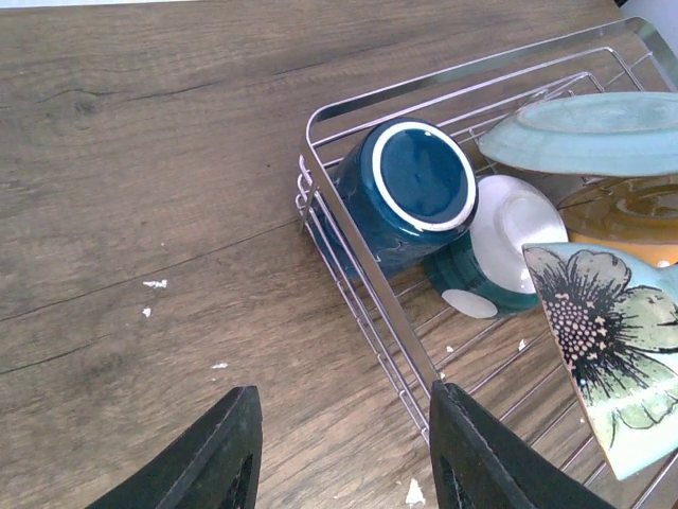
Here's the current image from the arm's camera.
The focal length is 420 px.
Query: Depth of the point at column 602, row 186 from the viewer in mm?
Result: roughly 379 millimeters
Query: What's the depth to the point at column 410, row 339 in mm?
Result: roughly 209 millimeters
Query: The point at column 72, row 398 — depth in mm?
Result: roughly 246 millimeters
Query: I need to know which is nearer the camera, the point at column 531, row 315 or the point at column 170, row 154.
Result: the point at column 170, row 154
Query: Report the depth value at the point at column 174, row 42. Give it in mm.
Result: roughly 345 millimeters
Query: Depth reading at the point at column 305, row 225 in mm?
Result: roughly 308 millimeters
